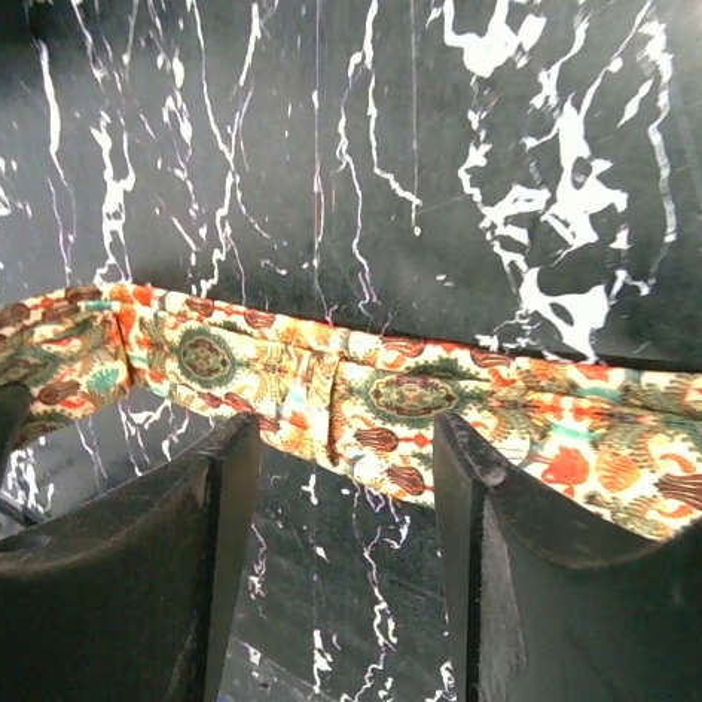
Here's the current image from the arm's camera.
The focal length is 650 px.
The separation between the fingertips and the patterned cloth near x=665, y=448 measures 9.9 cm.
